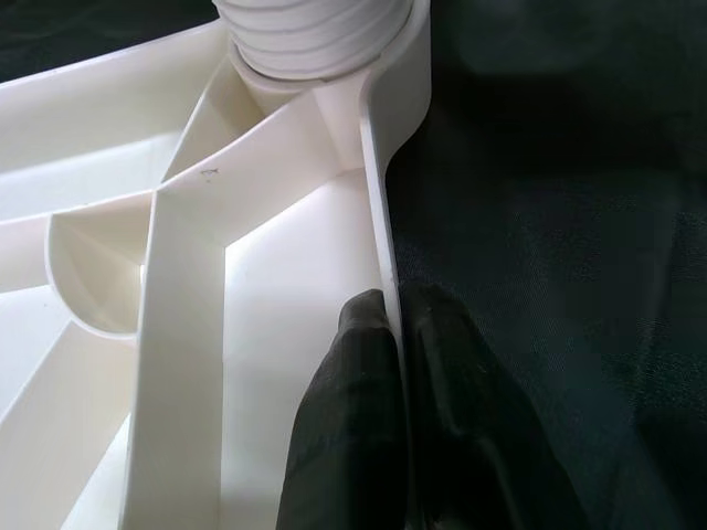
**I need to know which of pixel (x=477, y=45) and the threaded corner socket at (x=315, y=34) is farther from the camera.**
Pixel (x=477, y=45)

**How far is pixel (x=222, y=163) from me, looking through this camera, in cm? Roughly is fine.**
13 cm

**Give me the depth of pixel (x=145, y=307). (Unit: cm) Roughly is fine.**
11 cm

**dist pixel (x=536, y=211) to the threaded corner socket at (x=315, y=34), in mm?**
77 mm

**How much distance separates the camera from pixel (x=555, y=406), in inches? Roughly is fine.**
4 in

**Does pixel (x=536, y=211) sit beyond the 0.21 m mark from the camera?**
No

